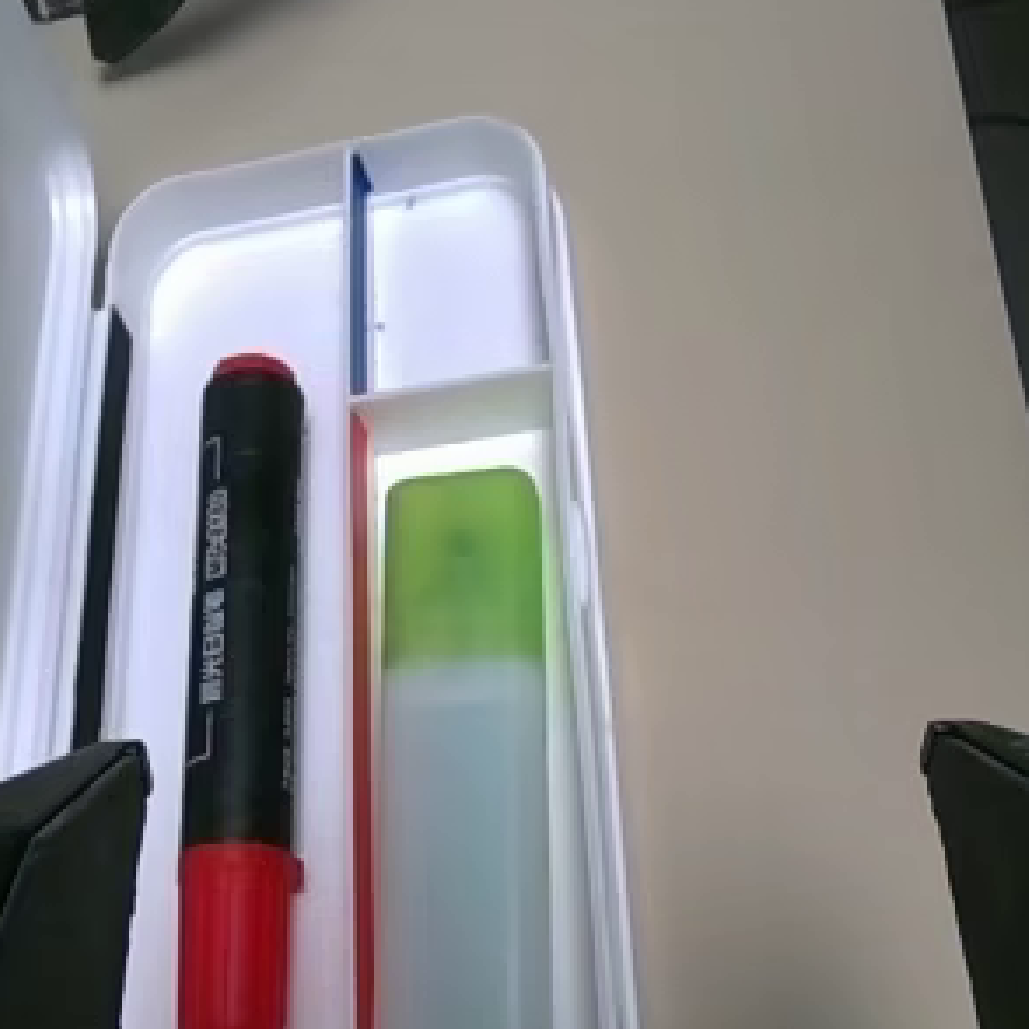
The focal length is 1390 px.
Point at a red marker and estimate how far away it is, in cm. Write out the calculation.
Location: (239, 691)
Endpoints: (190, 714), (295, 717)
Apparent size = sqrt((295 - 190)**2 + (717 - 714)**2) = 105 px
True size ~ 1.7 cm
Distance = focal length * true size / apparent size = 1390 * 1.7 / 105 = 22.5 cm
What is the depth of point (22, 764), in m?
0.216
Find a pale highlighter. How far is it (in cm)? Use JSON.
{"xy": [463, 796], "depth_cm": 21.8}
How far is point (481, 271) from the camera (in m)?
0.266
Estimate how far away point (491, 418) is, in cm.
24.8
